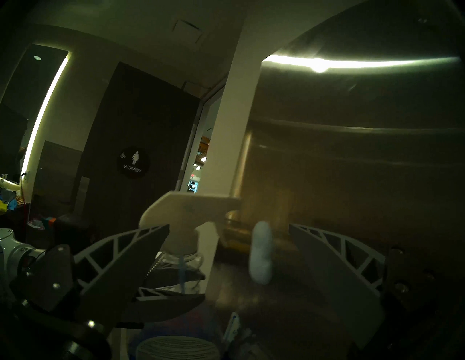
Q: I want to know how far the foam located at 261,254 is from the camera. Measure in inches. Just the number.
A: 7.6
